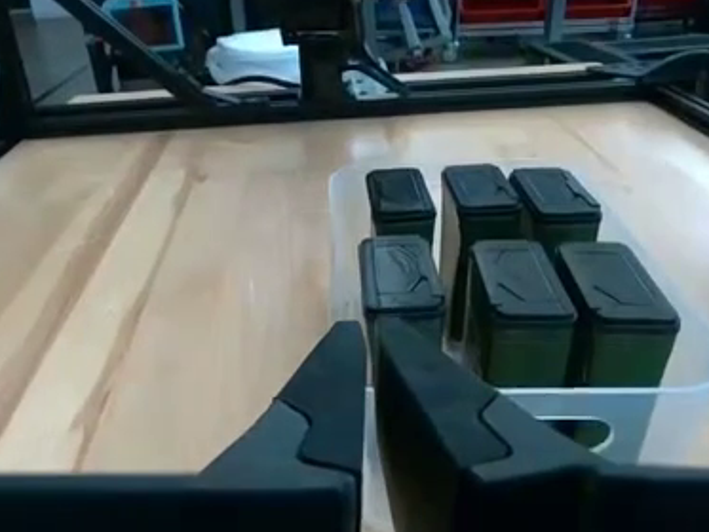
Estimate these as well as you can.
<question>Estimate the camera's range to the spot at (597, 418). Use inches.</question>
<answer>8.2 in</answer>
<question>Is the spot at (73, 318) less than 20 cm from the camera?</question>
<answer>Nope</answer>
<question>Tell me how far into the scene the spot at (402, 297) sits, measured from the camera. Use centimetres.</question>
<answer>23.6 cm</answer>
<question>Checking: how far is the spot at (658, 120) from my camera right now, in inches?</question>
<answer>26.0 in</answer>
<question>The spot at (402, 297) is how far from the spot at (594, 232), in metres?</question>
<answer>0.114 m</answer>
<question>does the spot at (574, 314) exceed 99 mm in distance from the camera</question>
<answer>Yep</answer>
